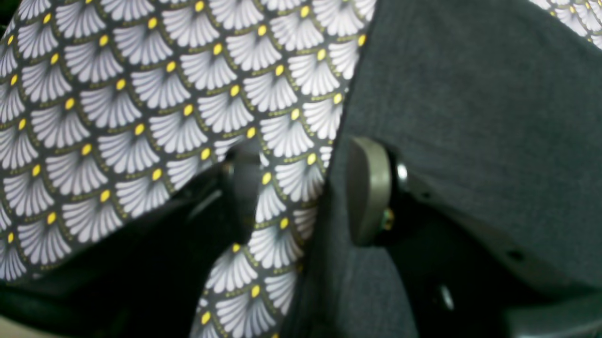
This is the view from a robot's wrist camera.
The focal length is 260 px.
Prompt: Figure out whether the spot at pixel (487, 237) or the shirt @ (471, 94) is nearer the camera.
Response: The spot at pixel (487, 237)

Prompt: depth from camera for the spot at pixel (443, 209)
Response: ~7.2 centimeters

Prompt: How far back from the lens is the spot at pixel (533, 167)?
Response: ~15.6 centimeters

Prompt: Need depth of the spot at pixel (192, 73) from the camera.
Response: ~14.6 centimeters

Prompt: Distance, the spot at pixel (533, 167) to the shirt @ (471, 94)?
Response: ~6.0 centimeters

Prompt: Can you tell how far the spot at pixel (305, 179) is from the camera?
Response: ~14.7 centimeters

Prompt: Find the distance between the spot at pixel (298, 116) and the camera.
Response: ~14.9 centimeters

